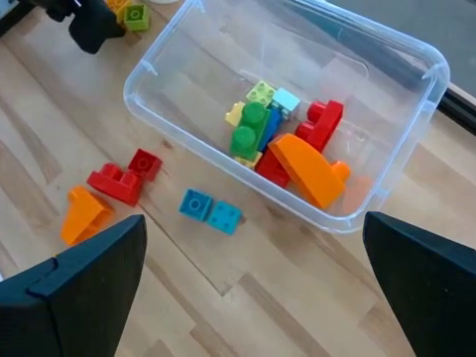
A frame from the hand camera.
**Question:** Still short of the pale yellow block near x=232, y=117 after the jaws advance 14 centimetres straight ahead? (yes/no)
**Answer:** Yes.

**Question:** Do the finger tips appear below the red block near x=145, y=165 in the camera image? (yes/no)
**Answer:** Yes.

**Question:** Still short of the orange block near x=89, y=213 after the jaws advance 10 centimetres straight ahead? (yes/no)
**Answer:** Yes.

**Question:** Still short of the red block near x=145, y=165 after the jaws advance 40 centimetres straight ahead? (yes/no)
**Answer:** No.

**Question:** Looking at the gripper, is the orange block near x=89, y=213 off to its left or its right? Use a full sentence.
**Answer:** The orange block near x=89, y=213 is positioned to the gripper's left.

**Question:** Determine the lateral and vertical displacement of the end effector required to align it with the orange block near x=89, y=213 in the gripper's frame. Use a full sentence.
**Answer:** In the gripper's own frame, pointing the fingers straight at the orange block near x=89, y=213 calls for a shift of 19.1 centimetres left and 12.8 centimetres down.

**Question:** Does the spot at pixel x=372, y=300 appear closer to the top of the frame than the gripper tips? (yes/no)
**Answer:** No.

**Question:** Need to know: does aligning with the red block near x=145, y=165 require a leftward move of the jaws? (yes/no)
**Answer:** Yes.

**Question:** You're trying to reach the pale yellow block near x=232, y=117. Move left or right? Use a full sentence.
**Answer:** With respect to the fingers, the pale yellow block near x=232, y=117 is located on the left.

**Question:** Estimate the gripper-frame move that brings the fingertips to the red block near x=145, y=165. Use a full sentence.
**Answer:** The hand-frame displacement from the fingertips to the red block near x=145, y=165 is 12.6 centimetres left, 7.8 centimetres down and 31.0 centimetres forward.

